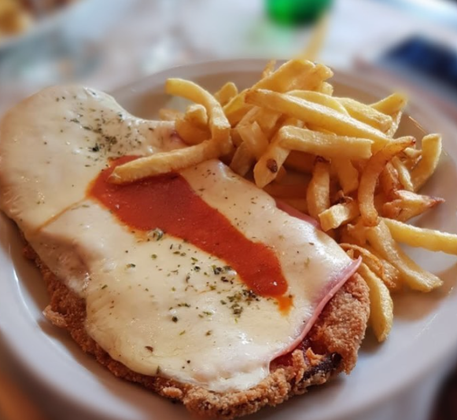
estimated depth of the red sauce drip ... 445 millimetres
true width of the french fry at pixel (316,115) ... 10 millimetres
dist the red sauce drip at pixel (192,226) to the pink ham edge at pixel (325,300) ... 82 millimetres
the french fry at pixel (316,115) maximum length ... 77 millimetres
